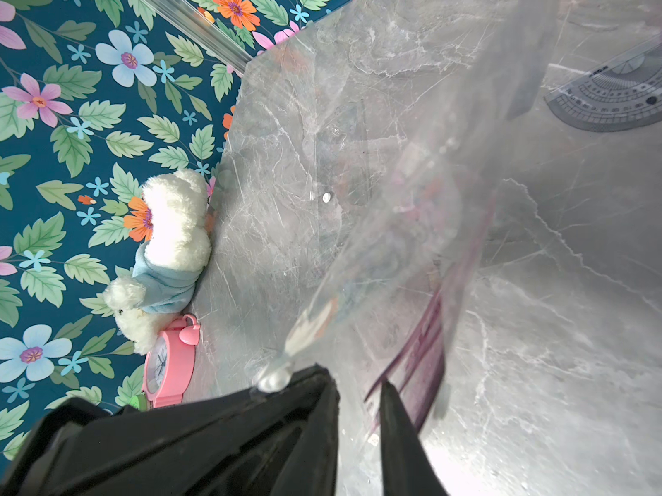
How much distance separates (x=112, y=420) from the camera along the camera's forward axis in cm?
10.0

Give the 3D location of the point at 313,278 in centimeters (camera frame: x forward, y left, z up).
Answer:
(35.0, 1.9, -3.5)

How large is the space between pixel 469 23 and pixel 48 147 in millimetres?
645

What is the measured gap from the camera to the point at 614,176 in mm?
174

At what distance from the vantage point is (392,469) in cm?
6.5

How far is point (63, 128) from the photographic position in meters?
0.498

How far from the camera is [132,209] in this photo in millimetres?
578

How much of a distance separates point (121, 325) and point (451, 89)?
61.0 cm

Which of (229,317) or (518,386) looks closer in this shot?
(518,386)

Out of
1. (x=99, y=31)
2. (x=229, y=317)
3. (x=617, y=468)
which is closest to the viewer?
(x=617, y=468)

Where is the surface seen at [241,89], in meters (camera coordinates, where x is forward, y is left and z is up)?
(0.620, 0.194, 0.326)

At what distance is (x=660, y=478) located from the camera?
0.140m

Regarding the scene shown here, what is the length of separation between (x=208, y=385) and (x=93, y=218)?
1.172 ft

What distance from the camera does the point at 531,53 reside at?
22.6cm

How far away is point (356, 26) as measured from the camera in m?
0.399

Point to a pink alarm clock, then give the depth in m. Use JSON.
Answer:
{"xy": [170, 365], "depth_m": 0.482}

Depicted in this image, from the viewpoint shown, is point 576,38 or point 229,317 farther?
point 229,317

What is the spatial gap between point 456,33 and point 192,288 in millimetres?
552
